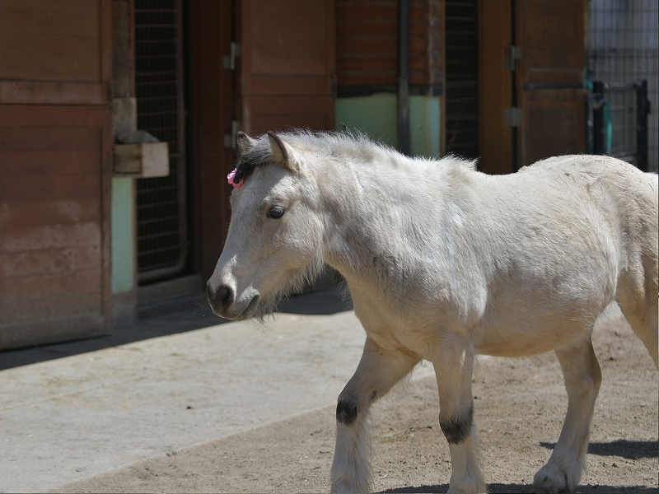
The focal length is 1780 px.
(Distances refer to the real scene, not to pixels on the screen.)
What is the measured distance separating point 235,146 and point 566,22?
4.69 metres

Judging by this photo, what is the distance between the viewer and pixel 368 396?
700cm

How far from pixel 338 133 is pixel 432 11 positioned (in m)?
9.68

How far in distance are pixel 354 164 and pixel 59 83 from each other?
240 inches

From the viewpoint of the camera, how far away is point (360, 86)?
55.6 feet

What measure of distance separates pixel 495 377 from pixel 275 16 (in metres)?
4.81

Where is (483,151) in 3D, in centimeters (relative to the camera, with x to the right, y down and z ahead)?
(170, -106, 1964)

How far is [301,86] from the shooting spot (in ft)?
52.2

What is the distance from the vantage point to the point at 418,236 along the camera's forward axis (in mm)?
6566

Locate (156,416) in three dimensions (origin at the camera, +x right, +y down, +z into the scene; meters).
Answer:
(-0.95, 0.93, 9.81)

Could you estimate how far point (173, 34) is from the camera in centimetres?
1567

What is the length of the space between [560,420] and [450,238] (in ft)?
11.4

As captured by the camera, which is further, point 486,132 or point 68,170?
point 486,132

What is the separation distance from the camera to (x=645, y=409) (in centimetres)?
1035

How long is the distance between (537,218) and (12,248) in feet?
18.6

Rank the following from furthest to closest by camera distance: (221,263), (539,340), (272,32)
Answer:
(272,32) → (539,340) → (221,263)

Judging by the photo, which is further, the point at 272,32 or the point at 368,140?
the point at 272,32

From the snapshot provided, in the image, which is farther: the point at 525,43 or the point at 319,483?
the point at 525,43

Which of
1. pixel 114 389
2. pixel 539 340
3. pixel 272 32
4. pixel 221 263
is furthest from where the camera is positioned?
pixel 272 32

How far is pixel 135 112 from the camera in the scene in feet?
45.0

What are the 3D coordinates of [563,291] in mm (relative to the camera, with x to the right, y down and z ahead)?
(942, 177, 7152)

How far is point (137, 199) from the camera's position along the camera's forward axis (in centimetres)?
1525

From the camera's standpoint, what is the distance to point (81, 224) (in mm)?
12844
